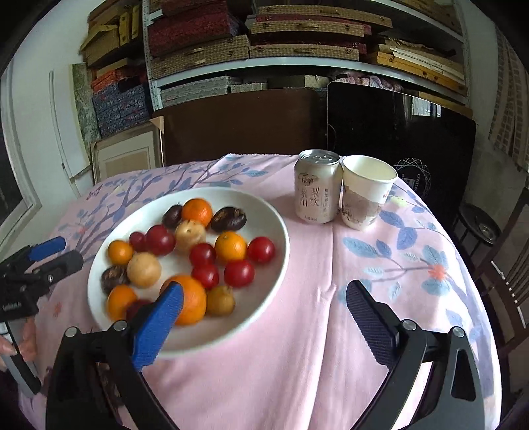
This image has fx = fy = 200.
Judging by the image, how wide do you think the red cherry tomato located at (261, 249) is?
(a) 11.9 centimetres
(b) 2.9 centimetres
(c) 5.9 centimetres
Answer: b
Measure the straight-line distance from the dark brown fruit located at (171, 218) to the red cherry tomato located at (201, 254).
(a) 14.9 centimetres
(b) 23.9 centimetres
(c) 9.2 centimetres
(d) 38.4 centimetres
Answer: c
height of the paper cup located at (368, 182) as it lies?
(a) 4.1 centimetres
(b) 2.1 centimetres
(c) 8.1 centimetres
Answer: c
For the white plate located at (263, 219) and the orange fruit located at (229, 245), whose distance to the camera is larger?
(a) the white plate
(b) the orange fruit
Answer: a
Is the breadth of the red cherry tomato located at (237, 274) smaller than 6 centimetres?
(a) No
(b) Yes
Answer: b
